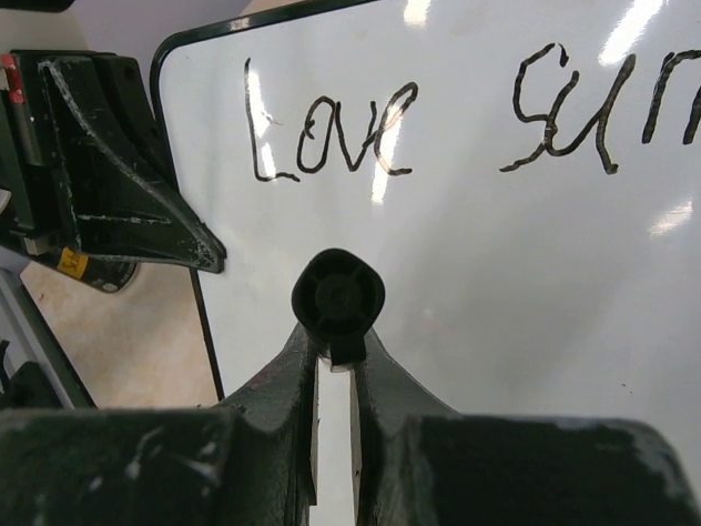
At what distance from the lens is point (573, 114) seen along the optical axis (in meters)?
0.146

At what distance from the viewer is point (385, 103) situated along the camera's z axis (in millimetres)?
173

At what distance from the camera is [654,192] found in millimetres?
143

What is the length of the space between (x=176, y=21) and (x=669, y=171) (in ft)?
2.248

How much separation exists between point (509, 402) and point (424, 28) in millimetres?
159

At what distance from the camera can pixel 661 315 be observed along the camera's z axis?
155mm

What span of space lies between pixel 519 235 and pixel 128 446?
0.159 m

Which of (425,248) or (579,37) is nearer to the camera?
(579,37)

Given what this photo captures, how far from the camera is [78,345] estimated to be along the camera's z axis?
0.472 metres

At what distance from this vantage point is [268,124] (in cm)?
20.0

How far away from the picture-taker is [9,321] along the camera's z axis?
0.534 meters

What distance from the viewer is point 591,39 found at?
0.453ft

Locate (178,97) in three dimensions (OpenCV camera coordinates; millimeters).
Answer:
(-87, -83, 218)

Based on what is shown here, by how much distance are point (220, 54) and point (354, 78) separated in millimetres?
70

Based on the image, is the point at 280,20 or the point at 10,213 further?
the point at 10,213

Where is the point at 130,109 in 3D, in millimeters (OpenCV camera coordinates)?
(-116, -81, 227)

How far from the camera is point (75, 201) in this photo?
22.8cm

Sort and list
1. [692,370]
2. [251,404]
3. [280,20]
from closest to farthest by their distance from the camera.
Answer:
1. [251,404]
2. [692,370]
3. [280,20]

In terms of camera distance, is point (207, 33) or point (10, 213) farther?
point (10, 213)

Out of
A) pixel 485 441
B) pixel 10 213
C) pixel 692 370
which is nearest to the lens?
pixel 485 441

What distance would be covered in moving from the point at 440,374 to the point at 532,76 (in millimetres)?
129

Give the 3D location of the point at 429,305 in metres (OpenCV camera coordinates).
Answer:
(0.035, 0.019, 0.193)

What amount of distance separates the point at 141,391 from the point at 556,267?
39.0 centimetres
